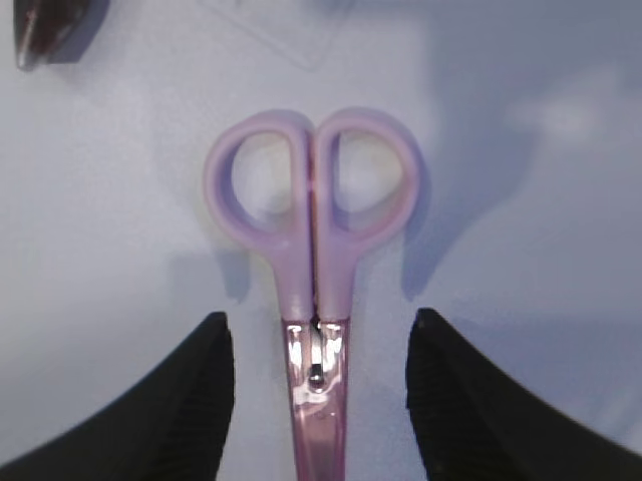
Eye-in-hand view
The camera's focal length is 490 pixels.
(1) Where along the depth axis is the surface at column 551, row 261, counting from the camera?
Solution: 5.2 in
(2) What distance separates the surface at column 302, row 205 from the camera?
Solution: 4.9 in
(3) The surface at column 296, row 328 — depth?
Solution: 5.2 in
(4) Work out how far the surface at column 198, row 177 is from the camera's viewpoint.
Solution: 5.0 in
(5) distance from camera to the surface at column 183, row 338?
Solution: 5.5 in
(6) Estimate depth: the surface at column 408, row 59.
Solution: 4.6 in
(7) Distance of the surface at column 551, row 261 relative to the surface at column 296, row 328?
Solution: 2.8 in
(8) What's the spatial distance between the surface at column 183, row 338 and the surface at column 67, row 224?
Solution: 1.7 in
